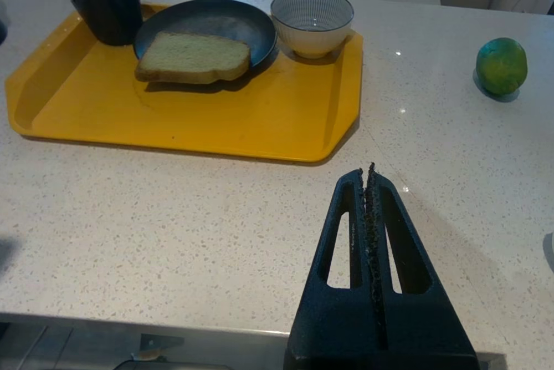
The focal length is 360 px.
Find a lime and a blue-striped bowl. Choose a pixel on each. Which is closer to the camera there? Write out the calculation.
Lime: at (501, 65), depth ≈ 46.1 cm
Blue-striped bowl: at (311, 21), depth ≈ 53.6 cm
Compare the depths: 46.1 < 53.6
Closer to the camera: lime
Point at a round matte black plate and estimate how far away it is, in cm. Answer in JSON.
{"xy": [227, 18], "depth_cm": 54.9}
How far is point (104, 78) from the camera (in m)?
0.48
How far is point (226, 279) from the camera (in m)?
0.33
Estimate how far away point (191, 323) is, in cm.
30.7
